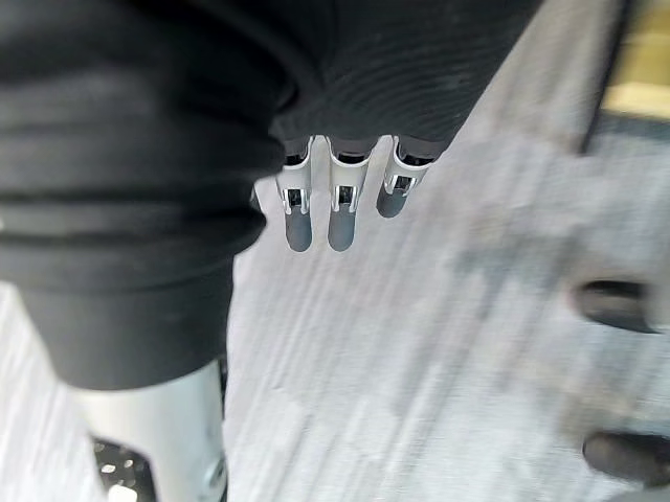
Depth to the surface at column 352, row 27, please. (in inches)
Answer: 2.1
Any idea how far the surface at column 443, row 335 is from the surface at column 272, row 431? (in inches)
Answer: 18.3
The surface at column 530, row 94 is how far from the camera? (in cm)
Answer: 51.5
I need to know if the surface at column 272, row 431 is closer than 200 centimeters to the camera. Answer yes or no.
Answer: yes
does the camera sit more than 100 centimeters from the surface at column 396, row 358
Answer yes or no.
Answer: no
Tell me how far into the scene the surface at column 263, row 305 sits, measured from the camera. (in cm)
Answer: 78.0
